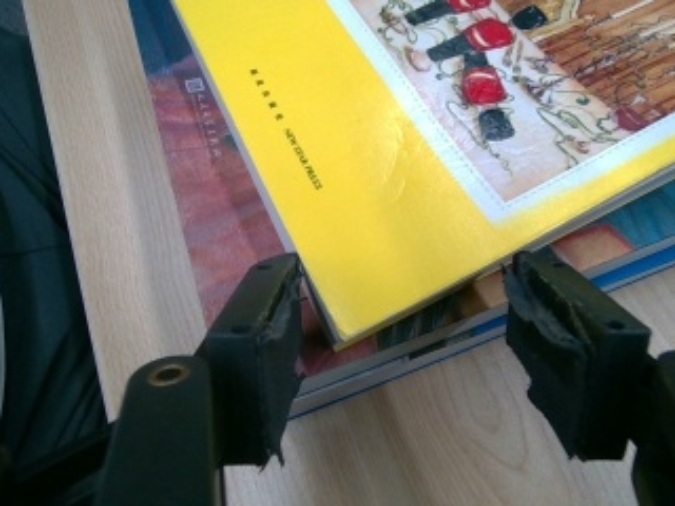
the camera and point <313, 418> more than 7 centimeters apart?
yes

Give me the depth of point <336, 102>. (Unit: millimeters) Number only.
120

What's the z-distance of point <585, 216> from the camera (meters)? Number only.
0.101

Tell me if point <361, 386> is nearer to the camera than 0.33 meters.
yes

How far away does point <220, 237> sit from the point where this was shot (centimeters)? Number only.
12.0

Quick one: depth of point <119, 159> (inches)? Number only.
7.6

